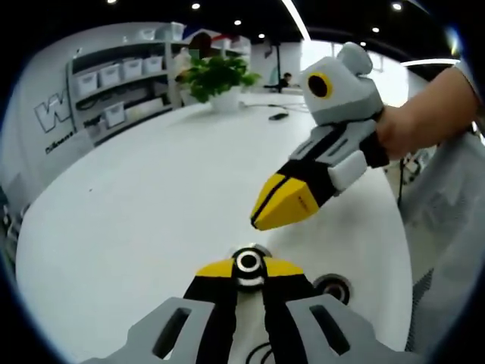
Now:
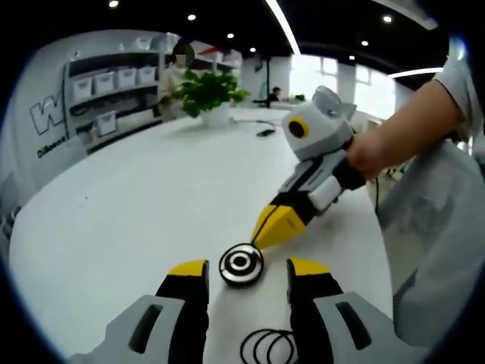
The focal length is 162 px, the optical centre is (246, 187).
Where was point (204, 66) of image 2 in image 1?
[212, 53]
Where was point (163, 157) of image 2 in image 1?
[170, 143]
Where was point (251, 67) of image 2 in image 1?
[260, 53]
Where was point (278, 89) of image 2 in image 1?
[289, 75]
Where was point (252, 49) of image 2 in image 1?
[261, 35]
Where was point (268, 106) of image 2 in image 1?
[280, 91]
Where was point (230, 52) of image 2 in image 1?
[238, 39]
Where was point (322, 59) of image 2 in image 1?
[333, 45]
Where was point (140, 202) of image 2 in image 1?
[145, 191]
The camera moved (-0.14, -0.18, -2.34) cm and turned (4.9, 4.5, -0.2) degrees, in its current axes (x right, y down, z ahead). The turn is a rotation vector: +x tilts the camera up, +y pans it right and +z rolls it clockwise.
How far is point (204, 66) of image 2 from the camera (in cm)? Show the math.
In image 1: (212, 53)
Lens distortion: too large to triangulate
Estimated depth ≈ 259.0 cm
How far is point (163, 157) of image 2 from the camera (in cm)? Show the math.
In image 1: (170, 143)
Lens distortion: too large to triangulate
Estimated depth ≈ 43.3 cm
